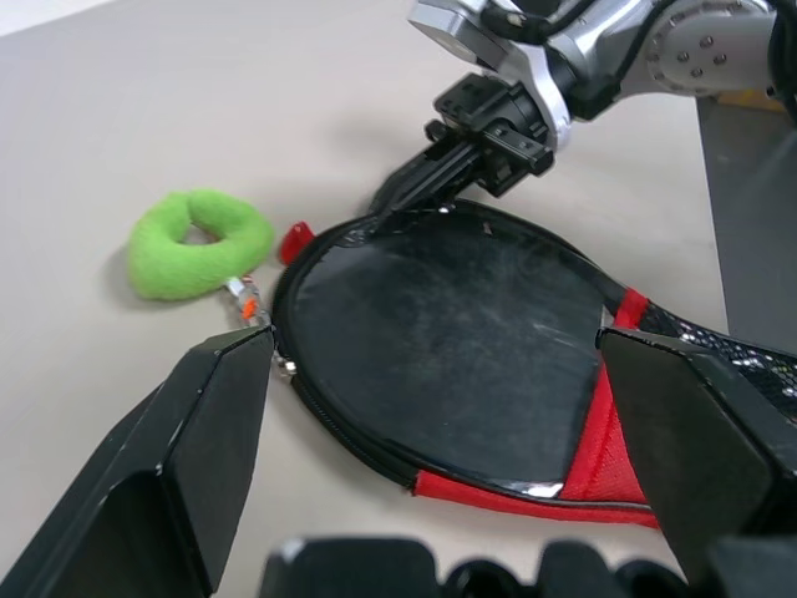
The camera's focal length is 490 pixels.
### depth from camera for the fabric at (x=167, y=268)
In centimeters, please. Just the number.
23.1

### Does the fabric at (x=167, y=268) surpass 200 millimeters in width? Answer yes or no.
no

